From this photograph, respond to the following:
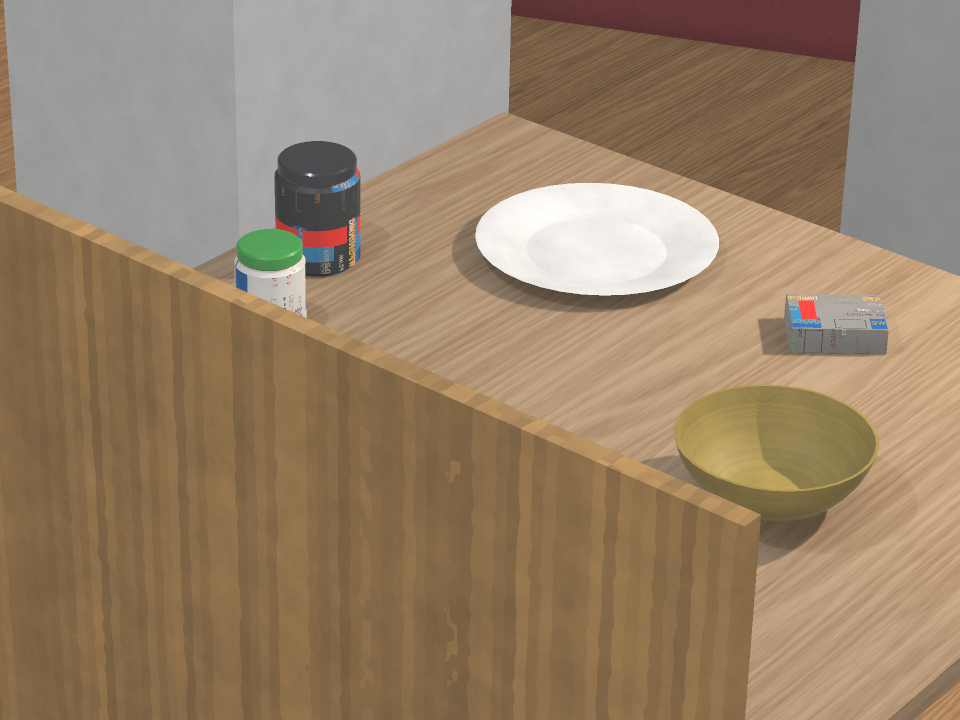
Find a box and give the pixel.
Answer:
[836, 324]

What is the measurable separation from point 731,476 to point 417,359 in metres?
0.36

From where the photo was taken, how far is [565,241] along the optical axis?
301.6 cm

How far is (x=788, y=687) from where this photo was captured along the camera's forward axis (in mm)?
2349

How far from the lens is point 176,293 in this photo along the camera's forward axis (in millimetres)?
2291

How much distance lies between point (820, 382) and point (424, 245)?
0.47 metres

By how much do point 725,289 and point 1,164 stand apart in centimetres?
157.2

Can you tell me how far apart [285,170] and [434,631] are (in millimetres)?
786

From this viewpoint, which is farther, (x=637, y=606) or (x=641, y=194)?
(x=641, y=194)

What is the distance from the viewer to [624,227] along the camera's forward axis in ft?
9.99

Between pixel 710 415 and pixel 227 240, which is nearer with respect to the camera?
pixel 710 415

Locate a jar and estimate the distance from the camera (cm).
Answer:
(320, 204), 290.0 cm

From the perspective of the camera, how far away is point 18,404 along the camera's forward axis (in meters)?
2.49

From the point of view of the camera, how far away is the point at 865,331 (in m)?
2.81

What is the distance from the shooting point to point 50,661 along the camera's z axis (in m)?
2.61

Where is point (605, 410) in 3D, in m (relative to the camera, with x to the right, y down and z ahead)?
(0.119, 0.048, 2.726)

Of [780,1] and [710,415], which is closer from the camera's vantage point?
[710,415]

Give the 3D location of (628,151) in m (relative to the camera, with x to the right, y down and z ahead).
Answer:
(0.257, -0.361, 4.979)

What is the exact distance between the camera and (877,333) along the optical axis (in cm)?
281.6
